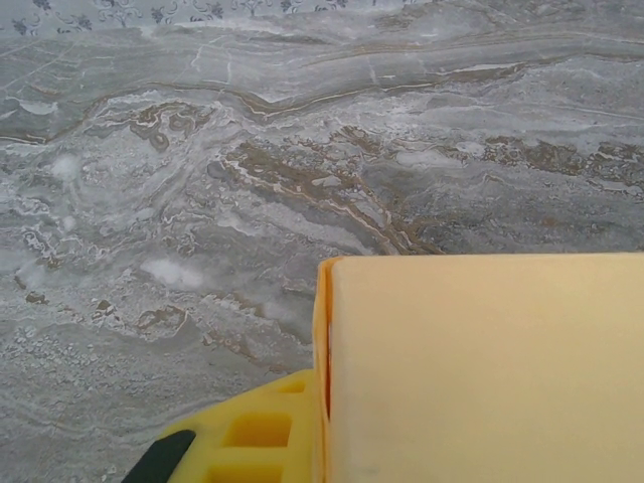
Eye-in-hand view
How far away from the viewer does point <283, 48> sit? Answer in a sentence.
Its depth is about 12.3 inches.
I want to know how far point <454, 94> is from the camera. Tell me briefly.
About 10.9 inches from the camera.
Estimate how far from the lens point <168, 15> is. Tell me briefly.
13.7 inches.
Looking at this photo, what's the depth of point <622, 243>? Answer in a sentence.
Point <622, 243> sits about 8.0 inches away.
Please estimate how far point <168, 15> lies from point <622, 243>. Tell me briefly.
Roughly 15.2 inches.
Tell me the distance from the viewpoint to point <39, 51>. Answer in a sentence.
It's roughly 12.3 inches from the lens.
